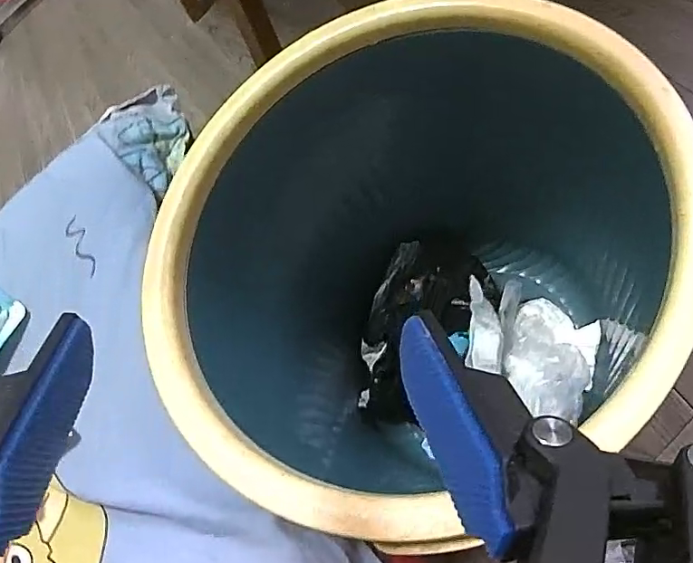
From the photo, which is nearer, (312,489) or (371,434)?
(312,489)

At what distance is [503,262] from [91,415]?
32.6 centimetres

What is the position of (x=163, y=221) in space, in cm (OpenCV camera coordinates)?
(-9.3, -3.0, 27.3)

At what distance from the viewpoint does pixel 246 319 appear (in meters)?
0.306

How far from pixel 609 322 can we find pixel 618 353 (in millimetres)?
27

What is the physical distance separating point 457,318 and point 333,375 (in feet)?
0.330

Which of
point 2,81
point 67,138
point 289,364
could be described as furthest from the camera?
point 2,81

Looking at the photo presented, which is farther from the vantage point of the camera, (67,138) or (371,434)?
(67,138)

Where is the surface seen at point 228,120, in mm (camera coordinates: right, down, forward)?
(-63, -87, 287)

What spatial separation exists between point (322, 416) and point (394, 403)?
65mm

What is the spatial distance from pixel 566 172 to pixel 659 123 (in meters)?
0.120

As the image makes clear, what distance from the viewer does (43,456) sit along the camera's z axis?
3.19 inches

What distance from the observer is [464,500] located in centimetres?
8.5

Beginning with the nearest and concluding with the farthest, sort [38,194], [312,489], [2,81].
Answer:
[312,489]
[38,194]
[2,81]

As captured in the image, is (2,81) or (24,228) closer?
(24,228)

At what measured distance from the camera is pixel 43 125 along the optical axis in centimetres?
89.4

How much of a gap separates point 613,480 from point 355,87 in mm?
267

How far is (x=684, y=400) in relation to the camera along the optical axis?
374 mm

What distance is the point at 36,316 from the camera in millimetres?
329

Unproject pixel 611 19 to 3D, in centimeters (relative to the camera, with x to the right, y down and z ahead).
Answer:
(31.1, -27.3, 52.7)

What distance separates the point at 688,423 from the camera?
0.366 meters

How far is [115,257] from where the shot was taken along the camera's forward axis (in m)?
0.317

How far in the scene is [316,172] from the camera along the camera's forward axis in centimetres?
33.3
